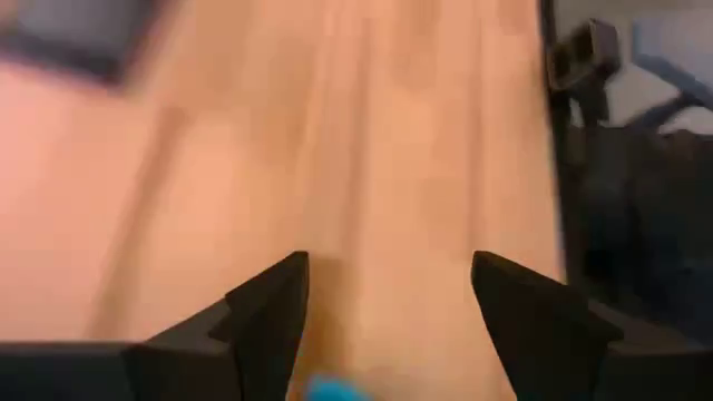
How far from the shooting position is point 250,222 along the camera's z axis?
22.4cm

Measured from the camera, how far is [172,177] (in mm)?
219

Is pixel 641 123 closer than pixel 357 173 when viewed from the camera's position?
No

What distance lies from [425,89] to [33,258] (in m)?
0.277

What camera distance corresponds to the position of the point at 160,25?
0.248m

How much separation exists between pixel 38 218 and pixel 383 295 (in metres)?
0.200

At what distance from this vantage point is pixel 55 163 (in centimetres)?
20.3

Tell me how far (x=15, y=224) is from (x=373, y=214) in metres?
0.201

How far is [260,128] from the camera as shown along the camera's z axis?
0.801 feet

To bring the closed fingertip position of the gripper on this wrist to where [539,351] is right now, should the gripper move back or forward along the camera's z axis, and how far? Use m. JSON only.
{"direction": "back", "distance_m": 0.035}

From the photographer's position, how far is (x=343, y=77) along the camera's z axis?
276 mm

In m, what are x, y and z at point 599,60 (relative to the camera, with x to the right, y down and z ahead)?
(0.189, -0.113, 0.281)

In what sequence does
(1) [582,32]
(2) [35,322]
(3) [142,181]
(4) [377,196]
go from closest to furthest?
(2) [35,322], (3) [142,181], (4) [377,196], (1) [582,32]

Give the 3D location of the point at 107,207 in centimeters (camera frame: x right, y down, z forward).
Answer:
(-14.4, 0.2, 20.4)

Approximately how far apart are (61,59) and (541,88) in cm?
37.3

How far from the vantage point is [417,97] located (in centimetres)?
29.0

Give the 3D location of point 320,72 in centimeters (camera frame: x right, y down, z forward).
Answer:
(-3.0, -9.9, 27.1)

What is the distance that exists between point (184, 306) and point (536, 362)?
0.184 meters

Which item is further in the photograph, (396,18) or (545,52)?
(545,52)

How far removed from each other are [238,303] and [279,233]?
0.158 meters

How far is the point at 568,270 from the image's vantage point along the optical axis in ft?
0.916

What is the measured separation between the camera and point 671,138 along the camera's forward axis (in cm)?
36.5

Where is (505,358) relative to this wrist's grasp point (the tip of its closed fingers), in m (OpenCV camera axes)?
(0.025, 0.018, -0.022)

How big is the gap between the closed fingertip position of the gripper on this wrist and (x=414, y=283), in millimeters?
138

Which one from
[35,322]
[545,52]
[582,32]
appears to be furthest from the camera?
[545,52]

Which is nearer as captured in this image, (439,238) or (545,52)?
(439,238)

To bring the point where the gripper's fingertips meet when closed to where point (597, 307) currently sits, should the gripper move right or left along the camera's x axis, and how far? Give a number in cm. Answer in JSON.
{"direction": "right", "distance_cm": 3.7}
